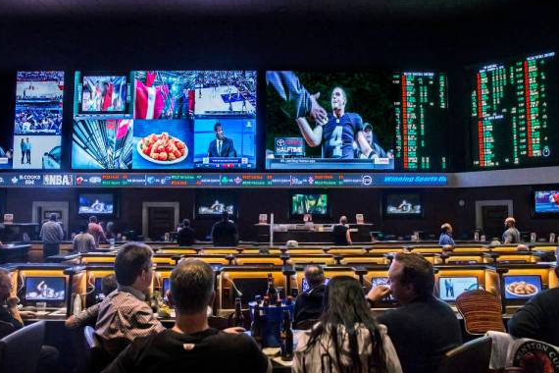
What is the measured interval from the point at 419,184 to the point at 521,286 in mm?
6143

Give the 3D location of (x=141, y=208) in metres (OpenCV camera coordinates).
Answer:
(-3.47, 0.55, 11.49)

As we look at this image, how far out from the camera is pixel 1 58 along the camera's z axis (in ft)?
38.3

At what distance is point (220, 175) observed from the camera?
34.8 ft

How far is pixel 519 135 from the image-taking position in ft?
31.9

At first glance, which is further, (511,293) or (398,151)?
(398,151)

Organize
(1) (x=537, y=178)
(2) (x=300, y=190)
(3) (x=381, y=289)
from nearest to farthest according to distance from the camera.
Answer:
(3) (x=381, y=289) → (1) (x=537, y=178) → (2) (x=300, y=190)

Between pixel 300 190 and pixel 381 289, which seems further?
pixel 300 190

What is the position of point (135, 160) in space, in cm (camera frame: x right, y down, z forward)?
(-341, -62, 1078)

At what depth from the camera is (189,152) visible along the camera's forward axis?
10.7m

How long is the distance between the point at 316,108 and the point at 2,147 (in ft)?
25.0

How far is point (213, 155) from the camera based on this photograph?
10736mm

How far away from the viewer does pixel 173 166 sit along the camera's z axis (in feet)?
35.2

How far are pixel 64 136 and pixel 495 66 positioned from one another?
406 inches

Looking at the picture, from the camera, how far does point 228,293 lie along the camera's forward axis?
4.71m

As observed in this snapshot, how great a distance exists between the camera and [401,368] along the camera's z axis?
193cm

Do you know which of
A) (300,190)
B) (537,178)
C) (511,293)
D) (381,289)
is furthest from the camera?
(300,190)

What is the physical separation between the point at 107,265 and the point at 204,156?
5855mm

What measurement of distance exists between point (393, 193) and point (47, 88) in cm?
894

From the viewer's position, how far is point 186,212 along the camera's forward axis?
37.4 feet

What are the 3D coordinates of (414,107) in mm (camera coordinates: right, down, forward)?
(3301, -1932, 10799)

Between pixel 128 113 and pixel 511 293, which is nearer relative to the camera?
pixel 511 293

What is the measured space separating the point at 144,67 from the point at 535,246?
9525 millimetres
